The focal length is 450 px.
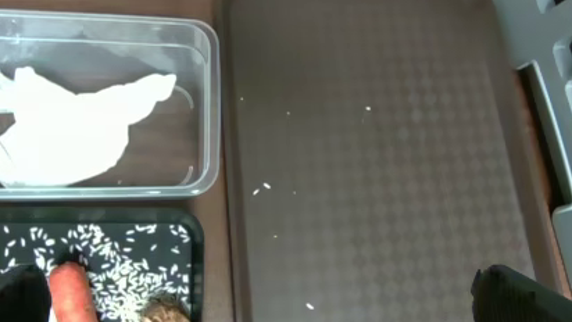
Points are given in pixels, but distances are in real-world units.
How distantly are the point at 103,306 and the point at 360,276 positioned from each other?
0.716 ft

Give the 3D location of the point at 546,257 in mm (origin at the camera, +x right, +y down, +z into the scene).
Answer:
(247, 91, 445)

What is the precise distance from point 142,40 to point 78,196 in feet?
0.426

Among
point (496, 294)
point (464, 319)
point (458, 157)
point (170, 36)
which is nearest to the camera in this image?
point (496, 294)

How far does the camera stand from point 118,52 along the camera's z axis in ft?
1.194

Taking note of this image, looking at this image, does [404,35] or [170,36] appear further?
[404,35]

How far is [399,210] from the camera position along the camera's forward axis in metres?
0.430

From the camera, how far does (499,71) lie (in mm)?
481

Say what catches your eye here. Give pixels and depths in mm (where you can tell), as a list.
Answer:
- crumpled white wrapper [67, 124]: 370 mm
- black tray [170, 239]: 386 mm
- carrot [72, 318]: 335 mm
- clear tub [24, 35]

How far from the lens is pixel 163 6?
0.431 metres

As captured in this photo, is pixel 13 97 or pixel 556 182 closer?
pixel 13 97

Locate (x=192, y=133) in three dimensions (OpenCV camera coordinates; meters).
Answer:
(-0.086, -0.025, 0.411)

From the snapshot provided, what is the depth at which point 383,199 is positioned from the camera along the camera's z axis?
430 mm

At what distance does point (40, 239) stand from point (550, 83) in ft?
1.595

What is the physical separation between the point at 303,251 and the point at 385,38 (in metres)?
0.234

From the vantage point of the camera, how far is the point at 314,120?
1.423ft

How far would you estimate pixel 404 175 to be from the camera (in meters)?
0.439

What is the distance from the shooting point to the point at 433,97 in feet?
1.519
